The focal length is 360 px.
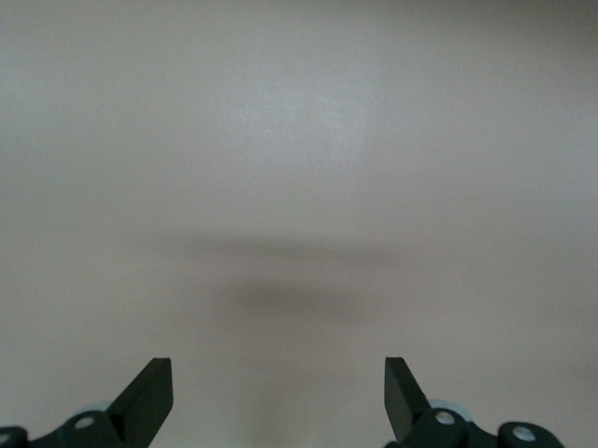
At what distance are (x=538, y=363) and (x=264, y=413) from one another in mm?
461

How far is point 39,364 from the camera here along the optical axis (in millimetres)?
594

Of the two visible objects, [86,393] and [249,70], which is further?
[86,393]

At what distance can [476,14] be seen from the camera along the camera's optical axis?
496 mm

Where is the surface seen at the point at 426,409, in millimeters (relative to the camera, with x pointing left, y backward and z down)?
(-39, -113, 57)

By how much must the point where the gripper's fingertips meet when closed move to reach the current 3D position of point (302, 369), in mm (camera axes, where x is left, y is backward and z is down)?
(-11, -430, 170)

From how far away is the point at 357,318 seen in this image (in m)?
0.579

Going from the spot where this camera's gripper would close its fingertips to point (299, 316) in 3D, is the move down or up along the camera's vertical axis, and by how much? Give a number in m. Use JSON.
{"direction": "down", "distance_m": 0.080}

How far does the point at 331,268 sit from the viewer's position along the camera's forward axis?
56.4cm

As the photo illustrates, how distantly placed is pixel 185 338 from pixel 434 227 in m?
0.431

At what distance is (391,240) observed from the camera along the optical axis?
0.556 meters

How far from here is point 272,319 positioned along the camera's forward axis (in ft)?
1.899

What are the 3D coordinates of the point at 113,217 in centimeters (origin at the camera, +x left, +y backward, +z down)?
(28.7, -54.9, -1.5)

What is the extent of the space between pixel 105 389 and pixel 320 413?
0.365 metres

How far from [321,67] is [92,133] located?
1.139 feet

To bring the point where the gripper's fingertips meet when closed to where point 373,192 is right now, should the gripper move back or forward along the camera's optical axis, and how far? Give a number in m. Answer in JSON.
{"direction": "forward", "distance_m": 0.379}

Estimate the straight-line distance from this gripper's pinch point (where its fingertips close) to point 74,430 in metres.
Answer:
0.083

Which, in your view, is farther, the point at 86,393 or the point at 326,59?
the point at 86,393

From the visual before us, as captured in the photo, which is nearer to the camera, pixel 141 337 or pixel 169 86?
pixel 169 86

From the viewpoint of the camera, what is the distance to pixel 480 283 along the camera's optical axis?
56.8 centimetres

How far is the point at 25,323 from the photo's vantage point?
0.580m

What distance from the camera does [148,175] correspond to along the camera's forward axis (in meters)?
0.539

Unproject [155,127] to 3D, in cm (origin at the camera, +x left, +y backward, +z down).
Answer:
(21.4, -52.6, -14.7)

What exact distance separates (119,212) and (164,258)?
3.82 inches

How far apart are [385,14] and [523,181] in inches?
12.43
